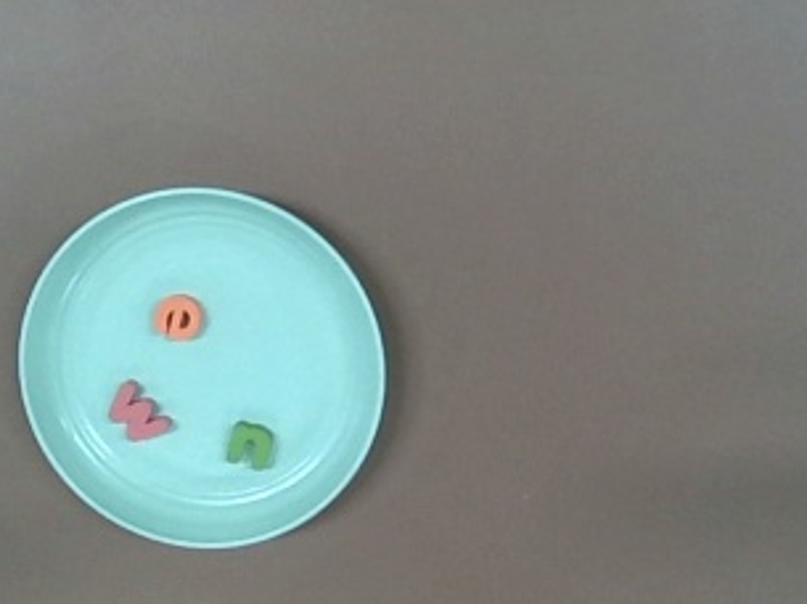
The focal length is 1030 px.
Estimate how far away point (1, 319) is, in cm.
57.5
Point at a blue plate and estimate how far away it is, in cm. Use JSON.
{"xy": [281, 366], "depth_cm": 56.2}
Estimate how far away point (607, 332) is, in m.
0.548
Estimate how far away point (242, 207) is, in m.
0.533
